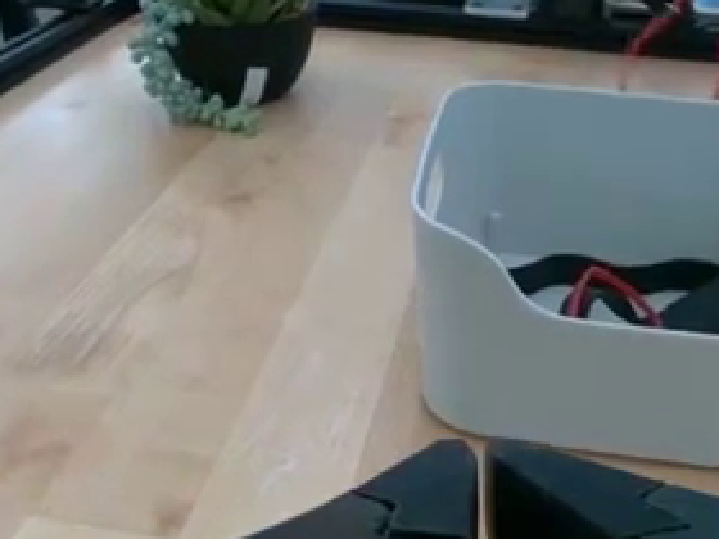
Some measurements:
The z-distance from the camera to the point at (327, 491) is eleven inches.
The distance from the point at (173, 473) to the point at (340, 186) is nine inches.
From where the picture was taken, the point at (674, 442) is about eleven inches away.
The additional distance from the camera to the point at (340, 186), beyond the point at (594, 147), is four inches.
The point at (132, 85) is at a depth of twenty-three inches.
